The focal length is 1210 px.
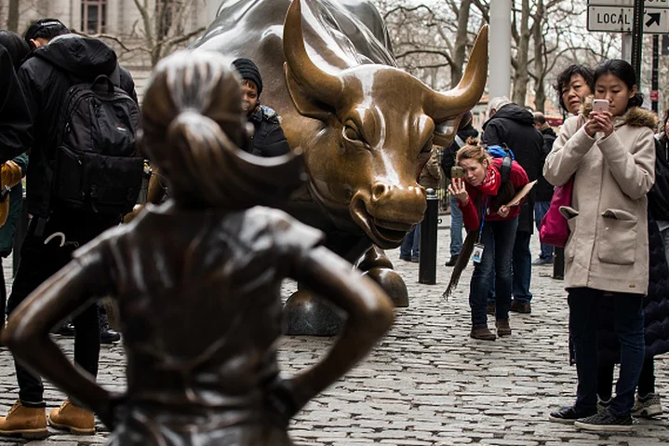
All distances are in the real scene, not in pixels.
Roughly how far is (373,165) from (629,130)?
5.51 ft

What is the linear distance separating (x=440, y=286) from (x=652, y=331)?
617 centimetres

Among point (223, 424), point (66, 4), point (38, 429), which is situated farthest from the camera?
point (66, 4)

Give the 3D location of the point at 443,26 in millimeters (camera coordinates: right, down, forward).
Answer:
(4108, -7409, 45568)

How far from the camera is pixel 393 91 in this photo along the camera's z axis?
25.1 ft

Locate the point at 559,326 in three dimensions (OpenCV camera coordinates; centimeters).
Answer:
(184, 84, 985)

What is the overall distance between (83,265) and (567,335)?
22.7 ft

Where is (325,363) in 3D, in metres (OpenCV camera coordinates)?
(-0.02, 0.33, 2.85)

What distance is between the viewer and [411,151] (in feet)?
24.6

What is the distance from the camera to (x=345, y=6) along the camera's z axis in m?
10.5

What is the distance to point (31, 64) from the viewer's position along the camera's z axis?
5.97 metres

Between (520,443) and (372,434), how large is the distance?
72 centimetres

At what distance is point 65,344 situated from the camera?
8307mm

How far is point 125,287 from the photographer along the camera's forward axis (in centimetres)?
282

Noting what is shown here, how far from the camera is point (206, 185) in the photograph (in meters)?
2.71

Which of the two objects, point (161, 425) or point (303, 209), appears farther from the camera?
point (303, 209)

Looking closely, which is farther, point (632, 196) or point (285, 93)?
point (285, 93)

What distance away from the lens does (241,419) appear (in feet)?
8.91

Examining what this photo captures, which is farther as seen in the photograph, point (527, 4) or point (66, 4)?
point (66, 4)

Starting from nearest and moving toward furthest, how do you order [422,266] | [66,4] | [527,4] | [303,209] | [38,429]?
[38,429] < [303,209] < [422,266] < [527,4] < [66,4]

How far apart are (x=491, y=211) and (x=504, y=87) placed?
1038cm

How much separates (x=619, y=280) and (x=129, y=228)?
12.4ft

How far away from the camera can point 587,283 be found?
6122 mm
